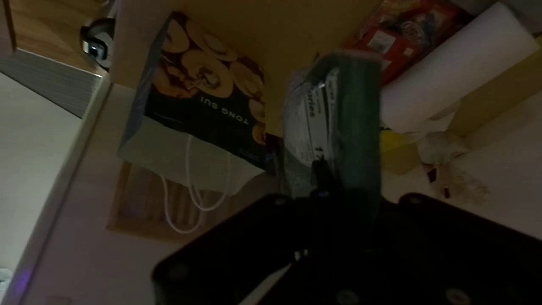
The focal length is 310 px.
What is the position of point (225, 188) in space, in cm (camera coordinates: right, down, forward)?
(-8.9, 6.5, 57.5)

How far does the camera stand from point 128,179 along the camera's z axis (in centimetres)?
129.1

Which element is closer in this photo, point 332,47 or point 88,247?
point 332,47

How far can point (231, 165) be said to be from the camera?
20.13 inches

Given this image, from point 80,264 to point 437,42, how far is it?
1273 millimetres

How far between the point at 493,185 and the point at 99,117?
1.720 meters

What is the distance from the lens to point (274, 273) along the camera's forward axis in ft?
0.394

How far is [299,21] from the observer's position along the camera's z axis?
0.590 metres

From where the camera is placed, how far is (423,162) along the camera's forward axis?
0.958 metres

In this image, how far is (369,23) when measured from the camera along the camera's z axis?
59.0cm

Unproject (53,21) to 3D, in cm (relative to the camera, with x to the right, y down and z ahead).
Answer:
(-109.5, -65.7, 155.3)

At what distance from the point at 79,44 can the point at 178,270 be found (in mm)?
1981

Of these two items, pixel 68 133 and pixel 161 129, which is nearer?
pixel 161 129

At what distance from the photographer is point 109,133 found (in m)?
1.517

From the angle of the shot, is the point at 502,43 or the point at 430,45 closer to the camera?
the point at 502,43

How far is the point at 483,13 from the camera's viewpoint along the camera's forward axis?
56.6cm

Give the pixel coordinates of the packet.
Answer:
[358, 115]

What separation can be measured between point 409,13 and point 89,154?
4.379 ft
